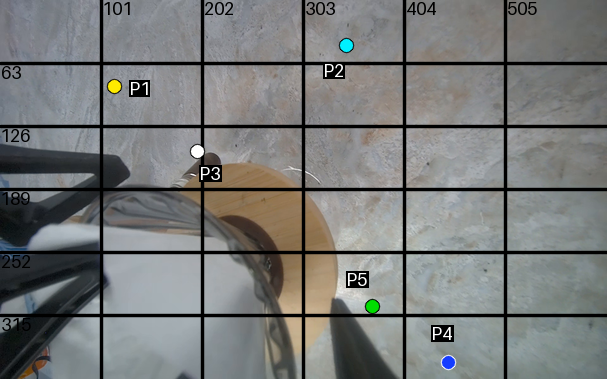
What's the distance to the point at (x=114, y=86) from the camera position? 31.6 centimeters
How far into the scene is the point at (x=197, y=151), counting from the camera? 28.1 centimeters
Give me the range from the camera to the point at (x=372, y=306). 23.0 centimeters
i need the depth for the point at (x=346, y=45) 20.5 centimeters
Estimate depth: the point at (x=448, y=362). 21.2 centimeters
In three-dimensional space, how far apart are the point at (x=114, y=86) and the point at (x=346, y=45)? 33.3 centimeters
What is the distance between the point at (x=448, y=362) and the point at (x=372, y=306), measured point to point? 8.3 centimeters
